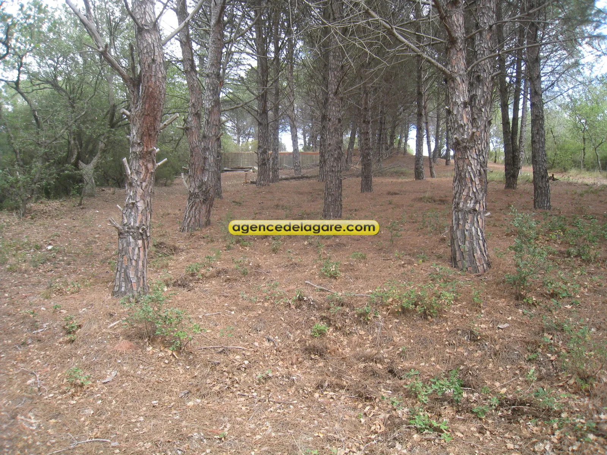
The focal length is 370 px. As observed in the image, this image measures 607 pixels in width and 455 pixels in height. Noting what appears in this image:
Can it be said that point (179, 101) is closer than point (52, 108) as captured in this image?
No

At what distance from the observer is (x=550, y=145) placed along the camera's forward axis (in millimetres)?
24812

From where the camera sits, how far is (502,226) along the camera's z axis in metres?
7.46

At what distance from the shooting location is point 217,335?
168 inches

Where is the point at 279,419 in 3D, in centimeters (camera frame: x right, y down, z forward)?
(-20, 163, 316)

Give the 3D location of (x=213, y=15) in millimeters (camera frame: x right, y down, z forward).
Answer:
(-1983, -4671, 8203)

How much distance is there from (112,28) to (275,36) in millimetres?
5513

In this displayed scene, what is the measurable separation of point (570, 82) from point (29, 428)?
1541 centimetres

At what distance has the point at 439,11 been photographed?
4.88 m

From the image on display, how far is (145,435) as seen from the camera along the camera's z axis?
2.91 metres

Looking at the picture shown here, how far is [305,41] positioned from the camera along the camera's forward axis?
11.9 meters

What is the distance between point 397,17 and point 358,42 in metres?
4.57

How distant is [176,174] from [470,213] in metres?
16.6

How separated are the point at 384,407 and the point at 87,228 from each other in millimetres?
7935

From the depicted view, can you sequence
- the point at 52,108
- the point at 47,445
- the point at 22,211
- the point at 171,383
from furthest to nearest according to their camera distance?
1. the point at 52,108
2. the point at 22,211
3. the point at 171,383
4. the point at 47,445

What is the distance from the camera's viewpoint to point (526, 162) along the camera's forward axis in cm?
2720

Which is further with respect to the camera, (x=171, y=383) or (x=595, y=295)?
(x=595, y=295)

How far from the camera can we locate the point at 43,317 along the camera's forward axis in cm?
438

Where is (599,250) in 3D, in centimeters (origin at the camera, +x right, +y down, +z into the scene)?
(437, 34, 551)

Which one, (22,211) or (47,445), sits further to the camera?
(22,211)

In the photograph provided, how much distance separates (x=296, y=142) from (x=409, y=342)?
56.5 feet

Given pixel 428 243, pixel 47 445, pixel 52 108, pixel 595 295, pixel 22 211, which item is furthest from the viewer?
pixel 52 108

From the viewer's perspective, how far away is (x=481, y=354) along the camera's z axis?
3812 millimetres
